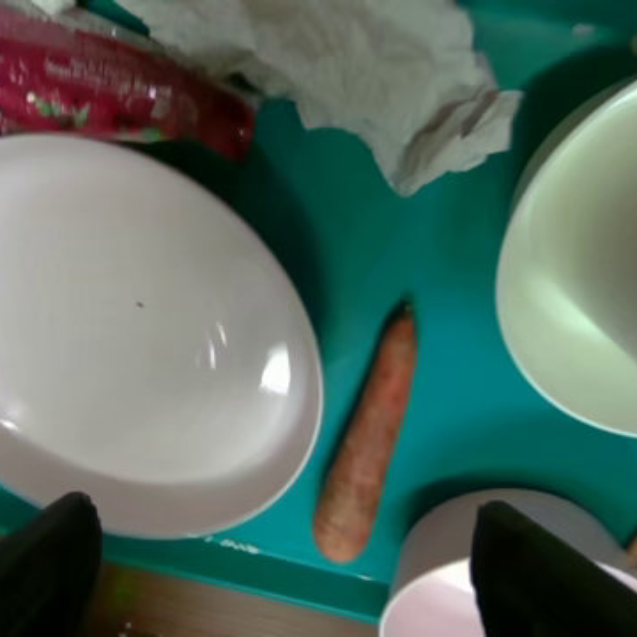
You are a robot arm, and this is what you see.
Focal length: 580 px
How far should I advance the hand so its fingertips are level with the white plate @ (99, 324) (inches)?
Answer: 5.8 inches.
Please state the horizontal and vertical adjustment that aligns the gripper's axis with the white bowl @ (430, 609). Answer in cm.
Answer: 7.2 centimeters right; 18.4 centimeters down.
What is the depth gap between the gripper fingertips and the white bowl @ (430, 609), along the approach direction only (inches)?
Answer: 4.8 inches.
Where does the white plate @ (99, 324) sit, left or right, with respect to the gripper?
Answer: Left.
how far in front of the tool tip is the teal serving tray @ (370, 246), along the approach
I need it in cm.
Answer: 13.6 centimeters.
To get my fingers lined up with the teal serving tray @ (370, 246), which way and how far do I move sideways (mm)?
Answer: 31 millimeters right.
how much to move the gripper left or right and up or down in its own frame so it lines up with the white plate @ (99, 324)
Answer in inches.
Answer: 3.2 inches left; 1.5 inches down.
